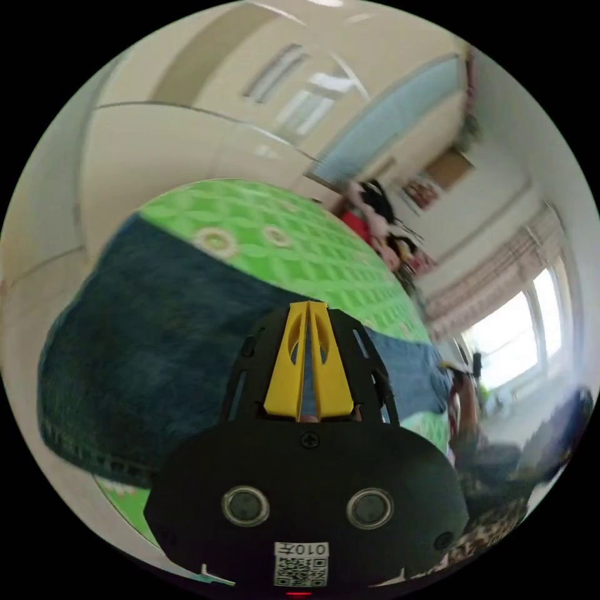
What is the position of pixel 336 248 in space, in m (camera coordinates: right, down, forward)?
(0.118, -0.199, 0.581)

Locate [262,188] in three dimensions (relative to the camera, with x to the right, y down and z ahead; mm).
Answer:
(-131, -390, 498)

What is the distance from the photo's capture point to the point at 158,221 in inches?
8.26

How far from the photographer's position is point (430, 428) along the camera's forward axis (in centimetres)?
40.0

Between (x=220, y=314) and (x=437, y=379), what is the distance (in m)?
0.82

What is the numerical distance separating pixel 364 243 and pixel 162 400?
1.01 meters

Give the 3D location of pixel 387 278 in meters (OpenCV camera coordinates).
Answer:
(0.435, -0.142, 0.835)

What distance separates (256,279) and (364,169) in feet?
4.38

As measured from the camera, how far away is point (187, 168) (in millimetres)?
424

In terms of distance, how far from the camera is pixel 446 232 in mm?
1670

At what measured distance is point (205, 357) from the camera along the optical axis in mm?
173

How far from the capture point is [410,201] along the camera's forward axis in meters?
1.80

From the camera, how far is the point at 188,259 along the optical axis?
0.22 m

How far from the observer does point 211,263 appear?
0.792 feet

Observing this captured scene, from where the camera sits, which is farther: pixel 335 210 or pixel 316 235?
pixel 335 210

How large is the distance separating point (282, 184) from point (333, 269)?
0.67 meters

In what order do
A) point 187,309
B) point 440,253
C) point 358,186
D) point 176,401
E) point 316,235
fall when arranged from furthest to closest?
point 440,253 → point 358,186 → point 316,235 → point 187,309 → point 176,401

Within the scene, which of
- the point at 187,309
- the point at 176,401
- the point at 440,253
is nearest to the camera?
the point at 176,401

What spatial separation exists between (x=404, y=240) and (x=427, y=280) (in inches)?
27.61

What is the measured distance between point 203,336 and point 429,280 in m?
2.49

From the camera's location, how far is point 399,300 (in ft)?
2.55

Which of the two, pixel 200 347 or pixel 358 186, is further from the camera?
pixel 358 186
